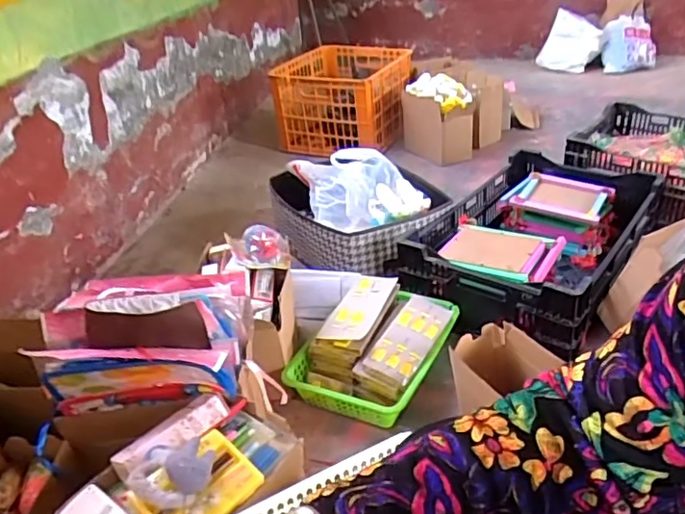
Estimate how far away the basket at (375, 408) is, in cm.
109.2
